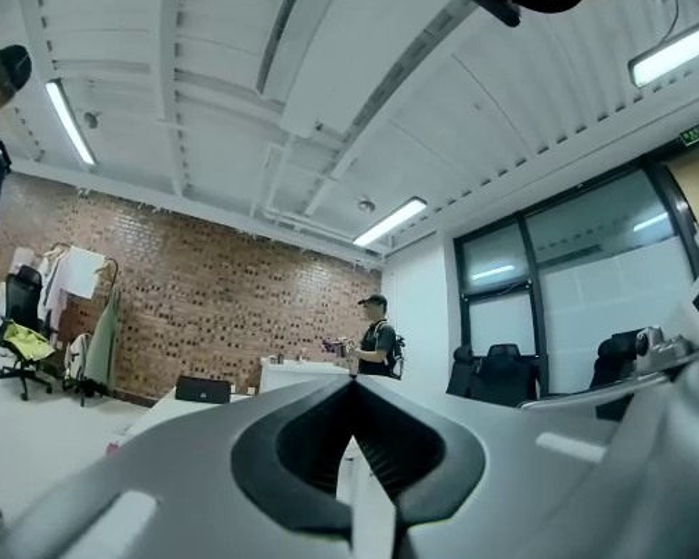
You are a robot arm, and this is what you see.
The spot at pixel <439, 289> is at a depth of 252.7 centimeters.
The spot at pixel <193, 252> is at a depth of 227.6 centimeters.
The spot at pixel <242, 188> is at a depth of 246.9 centimeters.
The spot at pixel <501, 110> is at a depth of 121.7 centimeters.
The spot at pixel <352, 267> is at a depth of 344.0 centimeters.
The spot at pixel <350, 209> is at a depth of 279.5 centimeters.
